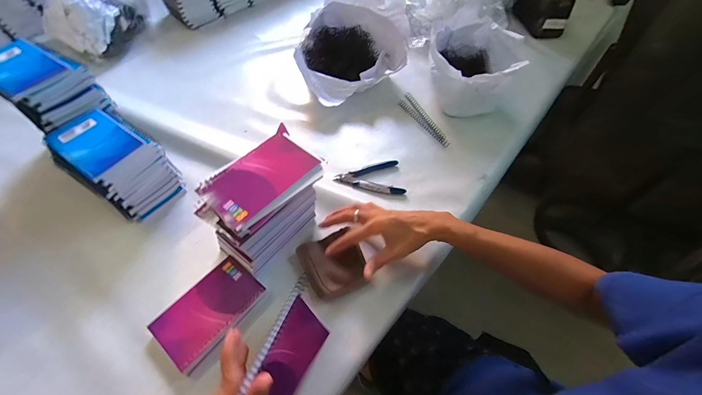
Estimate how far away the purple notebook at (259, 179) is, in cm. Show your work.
Edge pixels: (205, 221), (303, 147)
Real size parallel to the image plane ≈ 14.9 cm
Size in the image = √((303 - 205)² + (221 - 147)²) = 123 px
Focal length ≈ 300 px
Distance = focal length × real size / size in the image = 300 × 14.9 / 123 = 36.3 cm
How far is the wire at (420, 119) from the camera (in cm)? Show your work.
Edge pixels: (403, 98), (449, 144)
Real size parallel to the image plane ≈ 13.3 cm
Size in the image = √((449 - 403)² + (144 - 98)²) = 65 px
Distance = focal length × real size / size in the image = 300 × 13.3 / 65 = 61.4 cm
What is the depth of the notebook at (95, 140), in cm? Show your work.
Edge pixels: (45, 137), (144, 142)
Real size parallel to the image plane ≈ 14.4 cm
Size in the image = √((144 - 45)² + (142 - 137)²) = 99 px
Distance = focal length × real size / size in the image = 300 × 14.4 / 99 = 43.6 cm
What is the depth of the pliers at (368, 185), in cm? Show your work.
Edge pixels: (333, 179), (397, 165)
Real size parallel to the image plane ≈ 11.5 cm
Size in the image = √((397 - 333)² + (179 - 165)²) = 66 px
Distance = focal length × real size / size in the image = 300 × 11.5 / 66 = 52.3 cm
